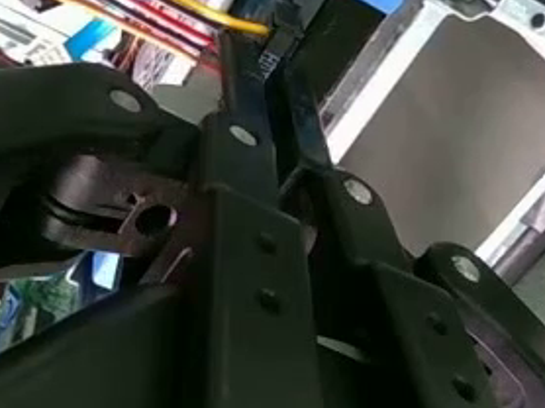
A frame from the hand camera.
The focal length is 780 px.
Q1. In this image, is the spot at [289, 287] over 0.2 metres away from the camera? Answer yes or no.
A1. No

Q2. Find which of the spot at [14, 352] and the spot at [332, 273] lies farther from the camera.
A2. The spot at [332, 273]

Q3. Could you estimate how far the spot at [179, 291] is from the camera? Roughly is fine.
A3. 0.09 metres

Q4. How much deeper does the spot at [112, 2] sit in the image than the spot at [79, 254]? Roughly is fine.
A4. 0.04 metres

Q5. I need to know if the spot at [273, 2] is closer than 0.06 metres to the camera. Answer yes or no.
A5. No

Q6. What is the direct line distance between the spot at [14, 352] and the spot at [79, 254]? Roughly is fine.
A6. 0.04 metres

